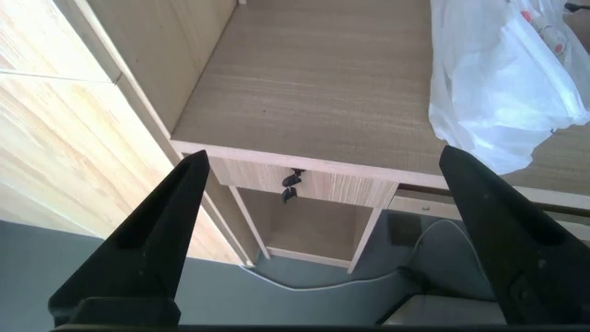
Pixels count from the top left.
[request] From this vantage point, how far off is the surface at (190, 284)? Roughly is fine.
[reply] It's about 103 cm away.
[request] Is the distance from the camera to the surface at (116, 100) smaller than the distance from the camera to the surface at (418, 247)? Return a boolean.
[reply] True
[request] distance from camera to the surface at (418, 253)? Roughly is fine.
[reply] It's 103 cm away.
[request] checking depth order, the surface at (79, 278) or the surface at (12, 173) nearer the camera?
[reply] The surface at (79, 278) is the nearer one.
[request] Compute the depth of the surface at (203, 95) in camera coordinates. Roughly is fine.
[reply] Depth: 46 cm.
